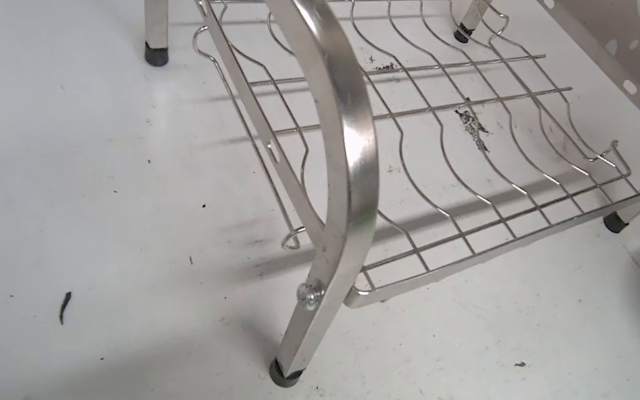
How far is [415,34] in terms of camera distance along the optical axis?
469 mm

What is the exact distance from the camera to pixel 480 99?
1.404ft

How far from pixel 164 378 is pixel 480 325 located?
0.190 metres

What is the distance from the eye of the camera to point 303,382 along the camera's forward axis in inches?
9.04

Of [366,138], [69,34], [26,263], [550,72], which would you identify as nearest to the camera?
[366,138]

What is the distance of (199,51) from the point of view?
358mm

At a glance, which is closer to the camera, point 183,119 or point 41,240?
point 41,240

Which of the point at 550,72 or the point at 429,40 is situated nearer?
the point at 429,40

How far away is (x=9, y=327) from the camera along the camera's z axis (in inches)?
8.14

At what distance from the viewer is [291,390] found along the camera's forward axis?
225mm

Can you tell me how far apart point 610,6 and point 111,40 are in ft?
2.050

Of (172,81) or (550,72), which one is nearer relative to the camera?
(172,81)

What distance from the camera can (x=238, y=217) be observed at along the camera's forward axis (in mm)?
280

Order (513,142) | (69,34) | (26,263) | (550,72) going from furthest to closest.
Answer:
(550,72), (513,142), (69,34), (26,263)

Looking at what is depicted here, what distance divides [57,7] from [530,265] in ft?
1.258

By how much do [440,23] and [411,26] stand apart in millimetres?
42

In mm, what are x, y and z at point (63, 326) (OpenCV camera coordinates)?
(-122, 57, 214)

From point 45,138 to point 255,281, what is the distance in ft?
0.485

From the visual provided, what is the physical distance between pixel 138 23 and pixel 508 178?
1.022 ft

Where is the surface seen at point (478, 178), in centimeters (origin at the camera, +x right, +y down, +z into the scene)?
(12.6, -1.5, 36.6)

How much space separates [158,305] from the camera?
232mm

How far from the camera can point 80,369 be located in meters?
0.204

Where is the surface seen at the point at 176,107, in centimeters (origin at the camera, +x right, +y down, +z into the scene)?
(-9.8, -5.7, 31.9)
